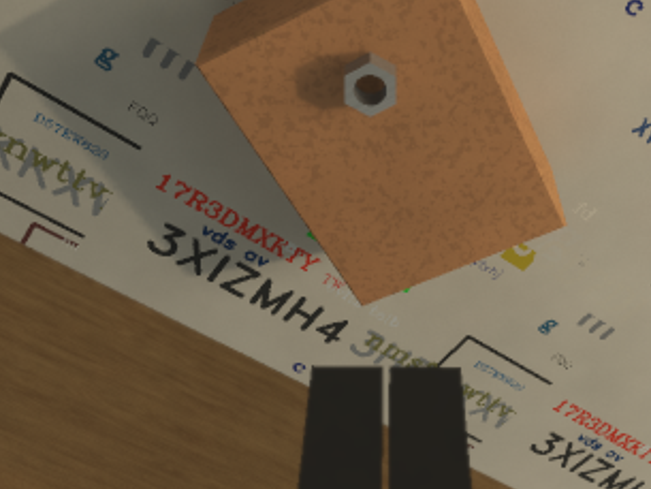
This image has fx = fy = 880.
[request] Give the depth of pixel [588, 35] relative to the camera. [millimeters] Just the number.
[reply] 254
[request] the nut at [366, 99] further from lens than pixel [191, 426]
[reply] No
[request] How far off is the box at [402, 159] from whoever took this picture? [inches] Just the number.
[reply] 9.6
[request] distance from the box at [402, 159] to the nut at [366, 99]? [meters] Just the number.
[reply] 0.022
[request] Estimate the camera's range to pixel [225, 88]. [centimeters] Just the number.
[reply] 23.5
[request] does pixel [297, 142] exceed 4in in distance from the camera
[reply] Yes
